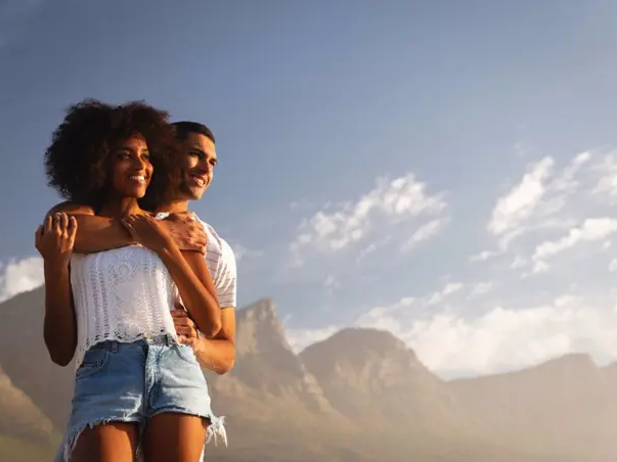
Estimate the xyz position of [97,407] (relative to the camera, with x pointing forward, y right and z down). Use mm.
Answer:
(2870, -779, 652)

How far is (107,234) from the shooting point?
3.19 m

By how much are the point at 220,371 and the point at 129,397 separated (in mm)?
838

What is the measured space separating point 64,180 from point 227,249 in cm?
89

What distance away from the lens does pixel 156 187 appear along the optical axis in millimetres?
3657

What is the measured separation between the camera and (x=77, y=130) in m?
3.50

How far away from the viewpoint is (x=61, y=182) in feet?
11.6

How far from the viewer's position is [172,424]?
2.90 meters

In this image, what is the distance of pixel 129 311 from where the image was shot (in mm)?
3084

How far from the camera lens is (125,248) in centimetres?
320

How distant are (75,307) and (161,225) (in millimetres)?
485

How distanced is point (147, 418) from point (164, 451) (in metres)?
0.14

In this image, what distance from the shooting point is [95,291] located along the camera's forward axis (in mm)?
3118

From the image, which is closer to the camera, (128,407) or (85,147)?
(128,407)

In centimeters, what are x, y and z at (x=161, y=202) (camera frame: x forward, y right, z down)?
(370, -70, -13)

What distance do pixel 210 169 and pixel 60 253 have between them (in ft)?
5.52

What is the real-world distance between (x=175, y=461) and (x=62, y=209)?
46.0 inches

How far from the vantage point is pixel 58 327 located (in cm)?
315

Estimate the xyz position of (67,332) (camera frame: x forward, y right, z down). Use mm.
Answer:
(3166, -984, 415)
